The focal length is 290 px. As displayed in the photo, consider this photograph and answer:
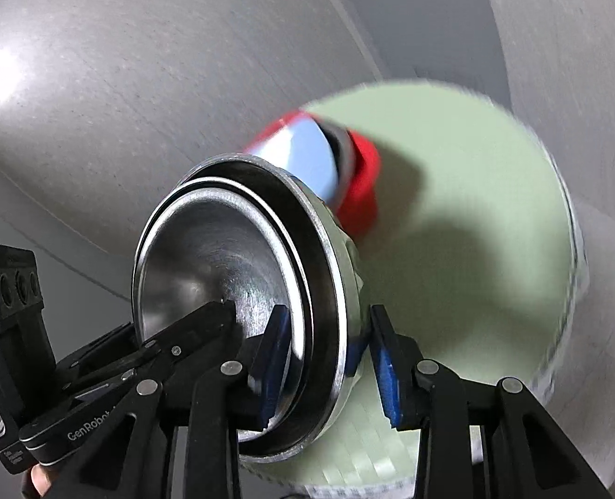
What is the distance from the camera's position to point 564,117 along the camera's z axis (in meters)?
0.602

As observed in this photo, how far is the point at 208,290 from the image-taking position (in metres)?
0.177

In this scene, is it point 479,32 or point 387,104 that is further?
point 479,32

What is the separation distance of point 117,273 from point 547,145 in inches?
79.39

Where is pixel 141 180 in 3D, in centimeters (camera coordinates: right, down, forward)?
(-78.2, -31.2, 116.8)

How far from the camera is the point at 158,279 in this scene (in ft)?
0.545

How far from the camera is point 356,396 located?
21.4cm

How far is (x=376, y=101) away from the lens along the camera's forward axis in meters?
0.374

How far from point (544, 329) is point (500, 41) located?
3.252 feet

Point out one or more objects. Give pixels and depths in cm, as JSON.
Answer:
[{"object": "table", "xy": [472, 212], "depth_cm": 22.7}, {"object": "steel bowls", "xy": [207, 250], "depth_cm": 16.6}]

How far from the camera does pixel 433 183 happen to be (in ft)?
0.865

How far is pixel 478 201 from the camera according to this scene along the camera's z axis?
0.228m

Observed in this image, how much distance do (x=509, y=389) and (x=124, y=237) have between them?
157.0 cm

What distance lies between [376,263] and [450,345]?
10.2 cm

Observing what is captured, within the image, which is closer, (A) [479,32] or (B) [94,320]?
(A) [479,32]

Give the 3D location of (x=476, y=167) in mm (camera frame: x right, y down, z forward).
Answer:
(166, -80, 242)

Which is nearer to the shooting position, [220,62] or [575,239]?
[575,239]

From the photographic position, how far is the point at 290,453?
10.4cm
